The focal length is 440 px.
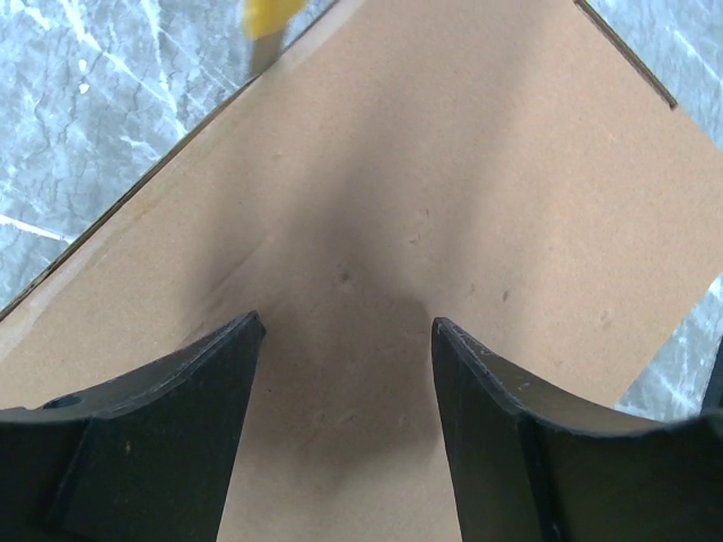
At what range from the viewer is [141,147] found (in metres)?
0.206

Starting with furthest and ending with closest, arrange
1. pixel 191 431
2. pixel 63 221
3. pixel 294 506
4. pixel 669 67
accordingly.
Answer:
pixel 669 67, pixel 63 221, pixel 294 506, pixel 191 431

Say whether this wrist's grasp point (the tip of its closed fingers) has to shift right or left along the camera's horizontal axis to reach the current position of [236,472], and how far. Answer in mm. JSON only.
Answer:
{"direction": "left", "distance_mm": 36}

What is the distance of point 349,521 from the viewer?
0.506 ft

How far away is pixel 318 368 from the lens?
0.506ft

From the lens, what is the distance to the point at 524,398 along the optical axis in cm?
8.1

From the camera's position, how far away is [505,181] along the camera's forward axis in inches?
6.48

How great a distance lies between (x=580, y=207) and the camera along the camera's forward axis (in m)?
0.169

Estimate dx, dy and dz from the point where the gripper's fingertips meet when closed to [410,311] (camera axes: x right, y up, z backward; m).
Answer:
(0.024, 0.004, -0.010)

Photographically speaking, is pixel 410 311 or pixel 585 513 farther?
pixel 410 311

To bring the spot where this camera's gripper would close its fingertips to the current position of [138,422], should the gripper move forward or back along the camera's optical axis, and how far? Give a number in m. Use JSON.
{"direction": "back", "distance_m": 0.078}

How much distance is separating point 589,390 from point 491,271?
6.0cm

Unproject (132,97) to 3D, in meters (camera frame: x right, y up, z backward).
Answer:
(-0.107, 0.083, -0.206)

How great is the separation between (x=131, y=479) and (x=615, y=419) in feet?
0.250

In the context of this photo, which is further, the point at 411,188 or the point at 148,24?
the point at 148,24

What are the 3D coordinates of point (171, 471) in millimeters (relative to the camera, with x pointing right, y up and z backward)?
(-36, -38, -84)

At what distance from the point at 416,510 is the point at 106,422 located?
128 millimetres

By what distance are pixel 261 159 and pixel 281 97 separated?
2.3 cm

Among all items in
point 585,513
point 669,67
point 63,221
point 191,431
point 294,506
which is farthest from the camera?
point 669,67

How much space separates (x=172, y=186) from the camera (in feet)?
0.485

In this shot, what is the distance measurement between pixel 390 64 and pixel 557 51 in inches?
2.64

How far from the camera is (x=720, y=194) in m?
0.178

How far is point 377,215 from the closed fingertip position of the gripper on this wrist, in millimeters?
41

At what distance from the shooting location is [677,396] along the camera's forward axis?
246mm

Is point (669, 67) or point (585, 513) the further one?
point (669, 67)

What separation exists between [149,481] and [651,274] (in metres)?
0.183

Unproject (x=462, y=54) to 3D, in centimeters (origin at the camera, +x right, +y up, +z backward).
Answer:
(3.8, 8.1, -16.3)
